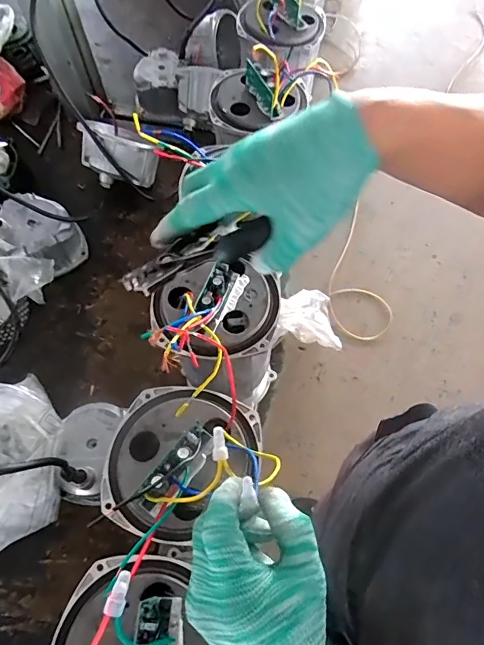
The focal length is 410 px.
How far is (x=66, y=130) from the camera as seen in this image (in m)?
0.88

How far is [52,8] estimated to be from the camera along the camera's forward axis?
0.74 m

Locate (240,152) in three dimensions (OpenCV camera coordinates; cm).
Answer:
(0.0, -11.7, 29.6)

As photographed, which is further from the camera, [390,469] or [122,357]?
[122,357]

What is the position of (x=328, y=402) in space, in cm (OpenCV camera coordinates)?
(32.5, 30.0, 146.9)

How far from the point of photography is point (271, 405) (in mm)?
1458

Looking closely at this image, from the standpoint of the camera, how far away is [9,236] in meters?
0.69

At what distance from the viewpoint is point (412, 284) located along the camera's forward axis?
1684 mm

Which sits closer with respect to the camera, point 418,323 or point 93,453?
point 93,453

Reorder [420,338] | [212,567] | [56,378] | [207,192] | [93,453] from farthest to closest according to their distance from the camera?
[420,338] > [56,378] > [93,453] > [207,192] > [212,567]

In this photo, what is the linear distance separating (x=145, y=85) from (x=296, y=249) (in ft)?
2.49

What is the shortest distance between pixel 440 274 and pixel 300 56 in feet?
4.36

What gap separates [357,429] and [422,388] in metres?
0.30

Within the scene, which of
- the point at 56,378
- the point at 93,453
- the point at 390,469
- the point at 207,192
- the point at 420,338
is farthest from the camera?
the point at 420,338

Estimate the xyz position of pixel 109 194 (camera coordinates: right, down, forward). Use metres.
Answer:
(-0.243, -0.236, 0.805)

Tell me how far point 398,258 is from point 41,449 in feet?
5.25

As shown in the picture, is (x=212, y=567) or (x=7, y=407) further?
(x=7, y=407)

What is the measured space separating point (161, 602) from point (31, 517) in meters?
0.26

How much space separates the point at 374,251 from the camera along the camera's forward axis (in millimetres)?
1715

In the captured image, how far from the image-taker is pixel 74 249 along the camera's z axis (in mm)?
760

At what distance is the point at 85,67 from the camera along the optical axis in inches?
33.16

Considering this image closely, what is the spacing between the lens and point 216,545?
0.24 metres

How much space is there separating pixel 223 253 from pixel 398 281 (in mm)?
1558
